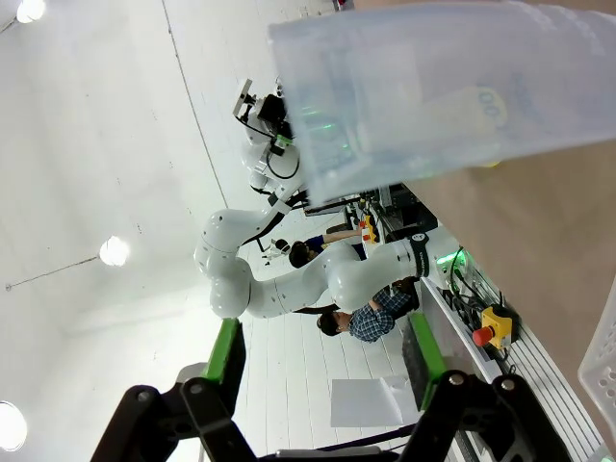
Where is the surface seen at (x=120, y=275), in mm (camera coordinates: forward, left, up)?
(4723, 2839, -589)

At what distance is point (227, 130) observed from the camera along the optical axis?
13.752 feet

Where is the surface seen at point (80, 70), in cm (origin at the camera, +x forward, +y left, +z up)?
(328.4, 280.4, 203.1)

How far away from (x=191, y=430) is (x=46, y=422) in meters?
3.913

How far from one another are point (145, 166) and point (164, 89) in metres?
1.016

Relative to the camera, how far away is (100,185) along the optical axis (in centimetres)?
402.3

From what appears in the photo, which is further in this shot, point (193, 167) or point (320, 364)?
point (193, 167)

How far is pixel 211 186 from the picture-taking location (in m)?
4.476

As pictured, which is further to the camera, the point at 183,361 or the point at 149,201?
the point at 149,201

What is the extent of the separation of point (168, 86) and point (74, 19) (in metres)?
1.613

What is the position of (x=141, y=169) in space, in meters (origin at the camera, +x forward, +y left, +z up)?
(4.103, 2.172, 0.861)

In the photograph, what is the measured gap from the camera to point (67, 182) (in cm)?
384.9

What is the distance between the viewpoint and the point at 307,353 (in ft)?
9.979

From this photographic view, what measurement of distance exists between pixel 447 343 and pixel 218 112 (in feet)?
12.693

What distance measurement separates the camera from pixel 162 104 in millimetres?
3809

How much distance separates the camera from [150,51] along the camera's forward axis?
3.458 m

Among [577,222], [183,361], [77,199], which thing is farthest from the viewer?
[77,199]

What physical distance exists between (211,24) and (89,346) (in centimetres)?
408.0

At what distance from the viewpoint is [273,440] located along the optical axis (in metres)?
2.281

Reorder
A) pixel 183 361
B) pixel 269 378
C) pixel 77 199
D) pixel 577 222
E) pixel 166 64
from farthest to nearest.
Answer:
pixel 77 199 → pixel 166 64 → pixel 183 361 → pixel 269 378 → pixel 577 222

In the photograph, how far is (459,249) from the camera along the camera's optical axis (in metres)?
0.868

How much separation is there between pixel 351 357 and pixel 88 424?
2565 mm

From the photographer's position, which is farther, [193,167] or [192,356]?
[193,167]
